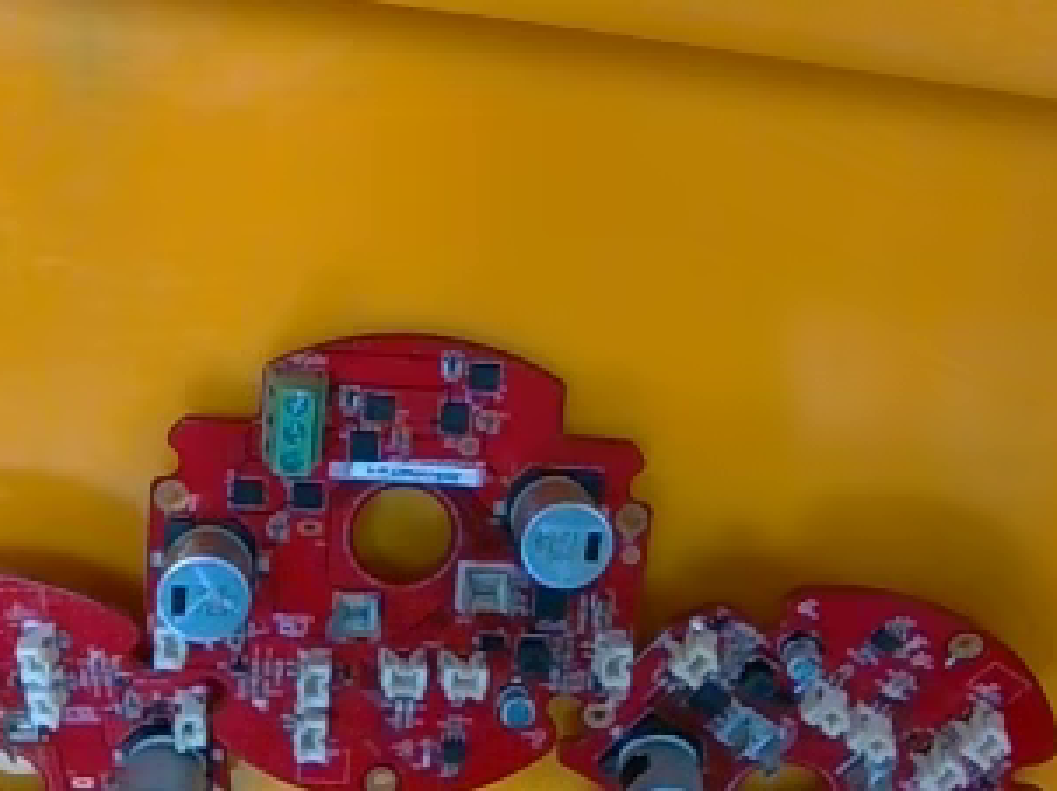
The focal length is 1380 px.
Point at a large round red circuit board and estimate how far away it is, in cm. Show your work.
Pixel: (827, 743)
Edges: (576, 738), (1020, 770)
Size in pixels = sqrt((1020 - 576)**2 + (770 - 738)**2) = 445 px
Actual size ~ 8.6 cm
Distance from the camera = focal length * actual size / size in pixels = 1380 * 8.6 / 445 = 26.7 cm
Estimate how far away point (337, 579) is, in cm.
25.4
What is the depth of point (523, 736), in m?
0.263
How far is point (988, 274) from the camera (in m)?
0.243
